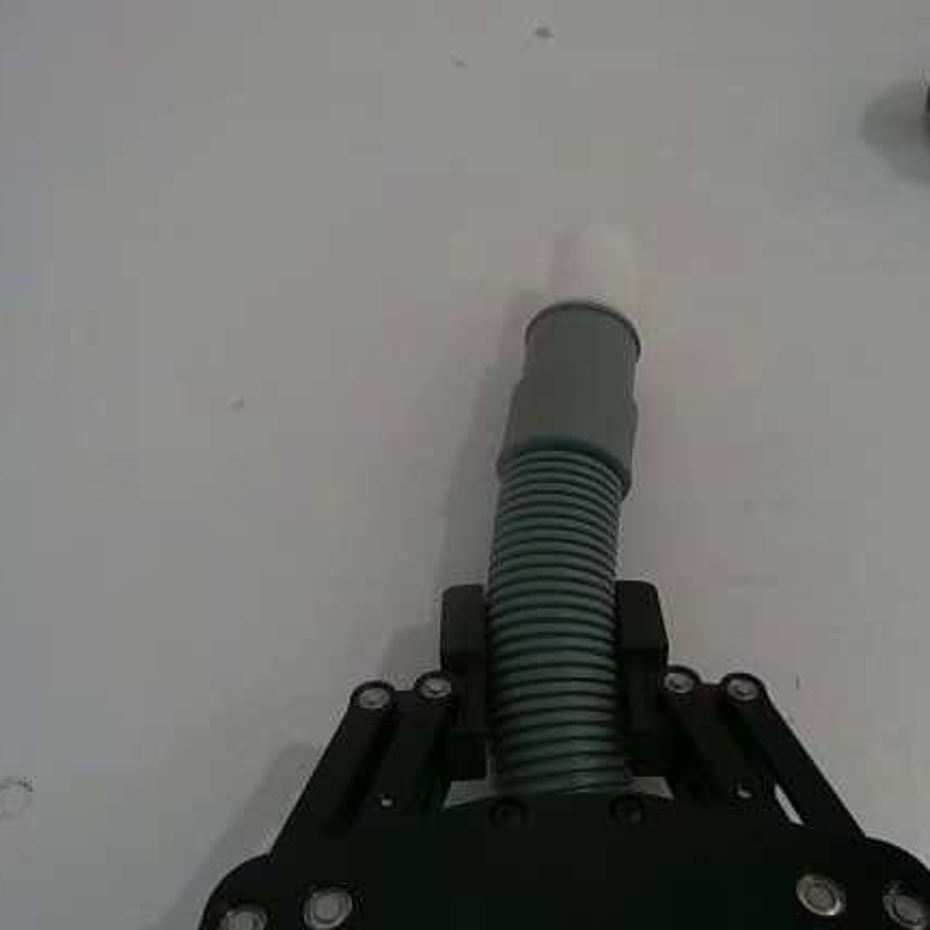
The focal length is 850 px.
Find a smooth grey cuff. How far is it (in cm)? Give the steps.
Pixel: (575, 400)
Edges: (519, 381), (637, 408)
Size in the image = sqrt((637 - 519)**2 + (408 - 381)**2) = 121 px
Real size ~ 2.3 cm
Depth = focal length * real size / size in the image = 850 * 2.3 / 121 = 16.2 cm
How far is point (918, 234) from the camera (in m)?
0.215
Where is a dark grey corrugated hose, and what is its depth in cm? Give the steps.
Pixel: (555, 564)
Edges: (491, 545), (616, 548)
Size in the image = sqrt((616 - 491)**2 + (548 - 545)**2) = 125 px
Real size ~ 2.2 cm
Depth = focal length * real size / size in the image = 850 * 2.2 / 125 = 15.0 cm
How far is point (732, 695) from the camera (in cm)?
13.5
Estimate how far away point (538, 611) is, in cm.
14.4
